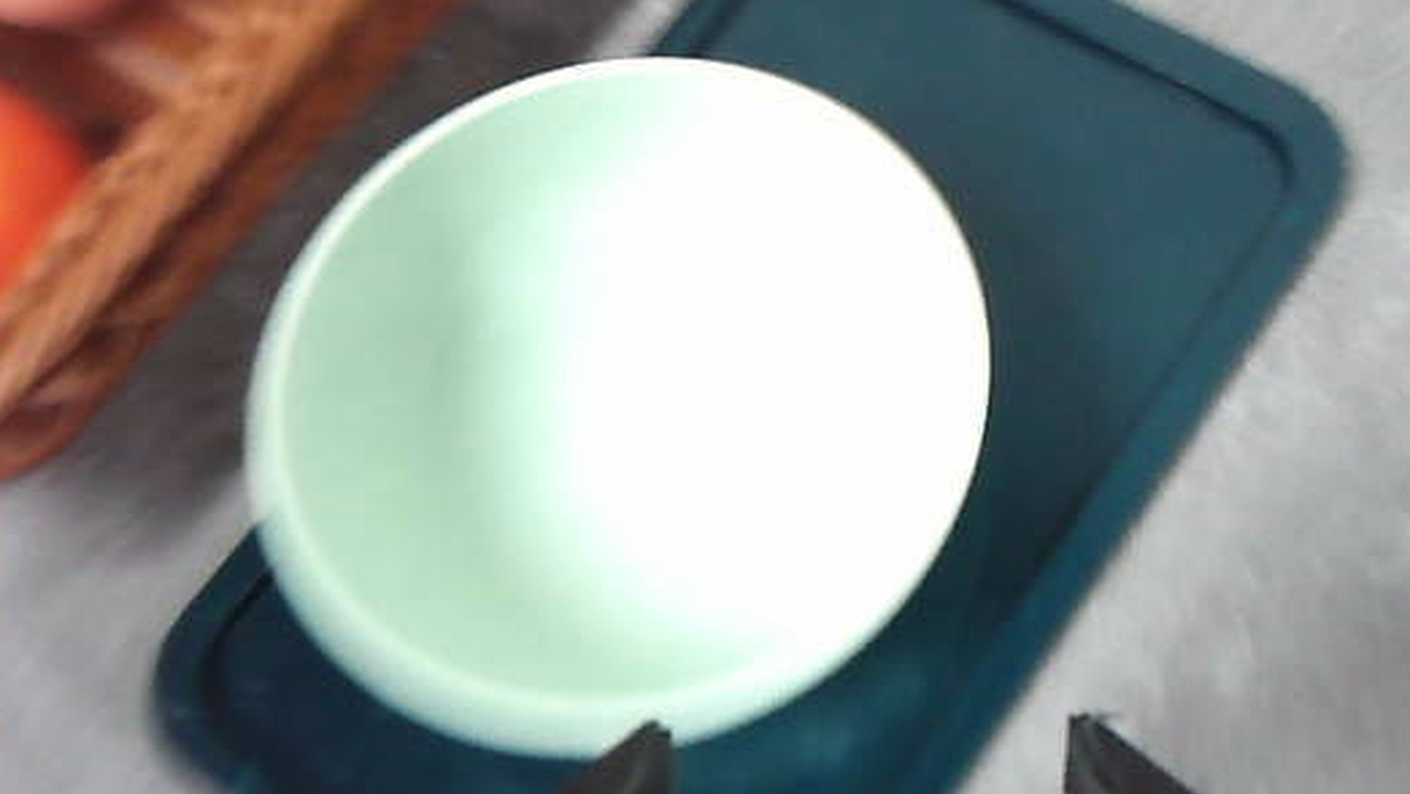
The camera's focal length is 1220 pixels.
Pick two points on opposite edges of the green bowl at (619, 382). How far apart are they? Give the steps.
Real span ≈ 13.1 cm
Edges: (249, 455), (987, 354)
Apparent span = √((987 − 249)² + (455 − 354)²) = 745 px
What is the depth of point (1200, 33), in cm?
29.9
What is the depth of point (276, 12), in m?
0.233
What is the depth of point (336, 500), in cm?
22.7
